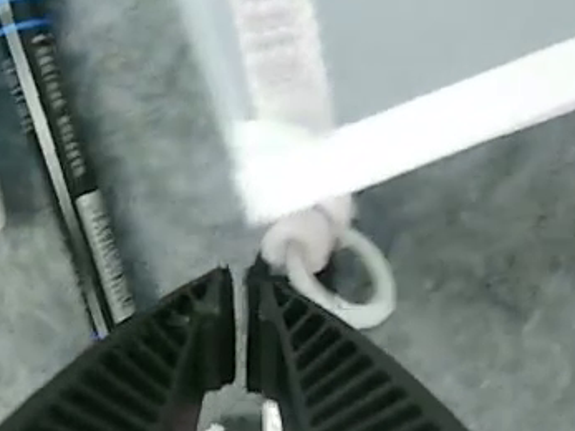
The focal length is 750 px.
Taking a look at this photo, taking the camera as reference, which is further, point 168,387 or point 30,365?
point 30,365

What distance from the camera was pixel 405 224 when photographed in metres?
0.166

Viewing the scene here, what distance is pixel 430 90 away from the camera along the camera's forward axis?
16.0cm

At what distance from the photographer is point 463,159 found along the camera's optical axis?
0.163 m

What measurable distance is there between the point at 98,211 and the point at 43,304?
1.04 inches

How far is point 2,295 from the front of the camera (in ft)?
0.549

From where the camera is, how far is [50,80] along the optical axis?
0.497ft

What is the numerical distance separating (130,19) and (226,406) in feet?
0.292

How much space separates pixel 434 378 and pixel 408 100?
6.4cm

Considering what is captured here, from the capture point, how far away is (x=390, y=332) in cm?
17.1

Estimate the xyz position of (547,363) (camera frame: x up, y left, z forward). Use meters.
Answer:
(-0.034, -0.060, 0.174)

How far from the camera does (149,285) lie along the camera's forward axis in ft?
0.551

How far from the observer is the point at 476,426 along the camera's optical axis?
176mm

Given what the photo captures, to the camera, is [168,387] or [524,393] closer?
[168,387]

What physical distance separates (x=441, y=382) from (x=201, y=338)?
78mm

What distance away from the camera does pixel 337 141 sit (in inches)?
6.35

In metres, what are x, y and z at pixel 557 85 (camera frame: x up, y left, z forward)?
(0.028, -0.059, 0.161)

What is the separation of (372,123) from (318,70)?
16 mm

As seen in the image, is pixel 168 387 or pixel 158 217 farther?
pixel 158 217

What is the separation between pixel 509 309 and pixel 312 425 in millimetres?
86

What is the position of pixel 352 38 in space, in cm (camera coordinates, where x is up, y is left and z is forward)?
(3.8, -1.4, 15.8)
